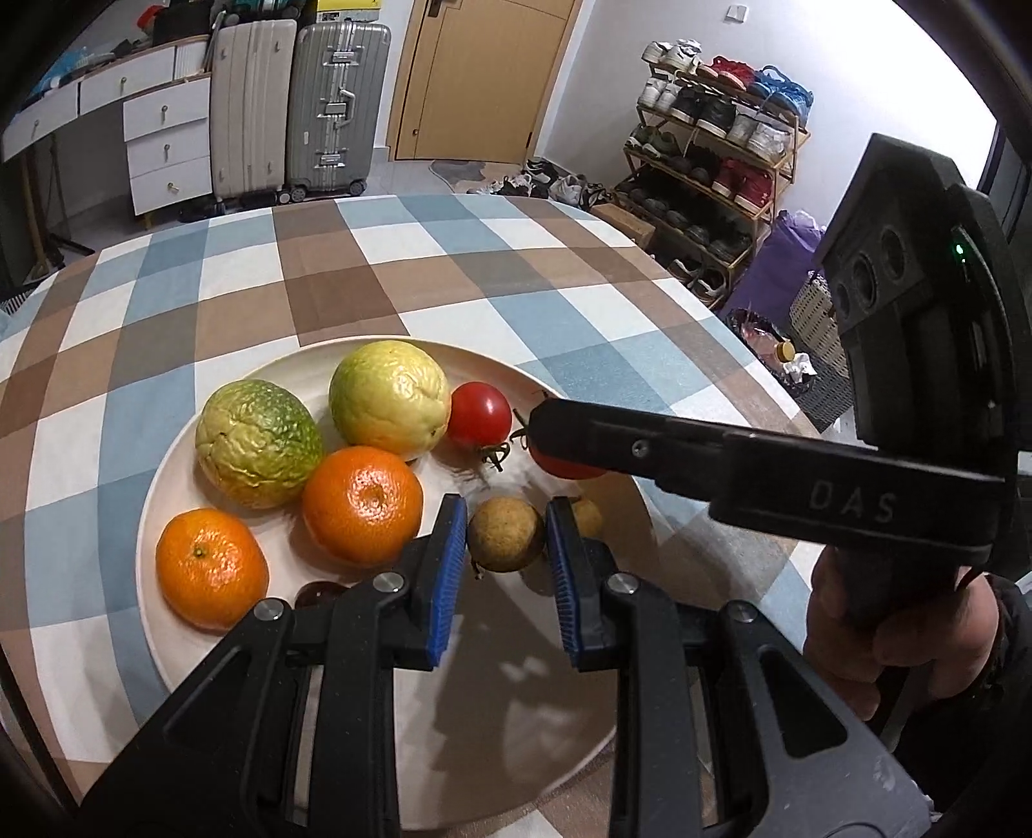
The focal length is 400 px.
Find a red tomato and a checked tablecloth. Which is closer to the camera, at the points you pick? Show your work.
Red tomato: at (479, 414), depth ≈ 18.3 cm
Checked tablecloth: at (387, 271), depth ≈ 30.1 cm
Compare the depths: 18.3 < 30.1
Closer: red tomato
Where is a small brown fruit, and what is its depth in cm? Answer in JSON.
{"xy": [505, 534], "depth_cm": 12.7}
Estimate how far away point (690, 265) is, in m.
1.582
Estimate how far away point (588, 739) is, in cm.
10.3
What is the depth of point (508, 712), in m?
0.121
